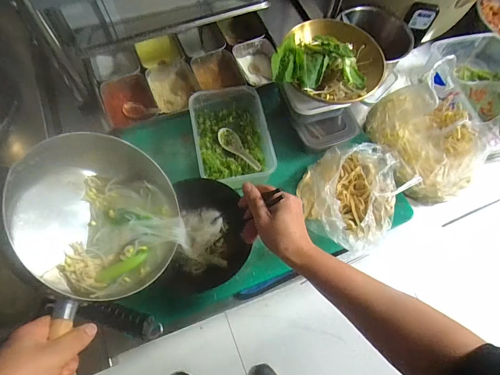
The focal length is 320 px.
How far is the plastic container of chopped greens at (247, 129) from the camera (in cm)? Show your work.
Edge pixels: (223, 88), (239, 188)
True size ≈ 21.1 cm
Apparent size = √((239 - 223)² + (188 - 88)²) = 101 px
Depth = focal length · true size / apparent size = 320 · 21.1 / 101 = 66.9 cm
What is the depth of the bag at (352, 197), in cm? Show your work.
Edge pixels: (350, 143), (350, 251)
True size ≈ 20.7 cm
Apparent size = 251 - 143 = 108 px
Depth = focal length · true size / apparent size = 320 · 20.7 / 108 = 61.3 cm
